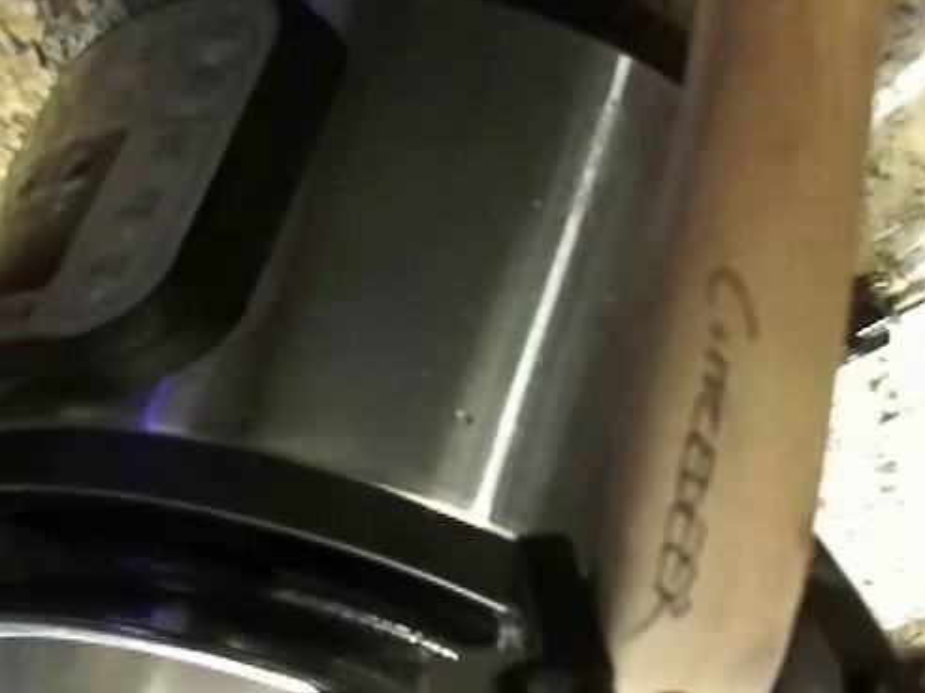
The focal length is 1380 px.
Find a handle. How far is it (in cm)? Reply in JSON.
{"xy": [701, 569], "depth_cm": 14.5}
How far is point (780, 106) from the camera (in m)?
0.147
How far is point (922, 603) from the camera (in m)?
0.612
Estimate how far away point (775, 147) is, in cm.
14.6
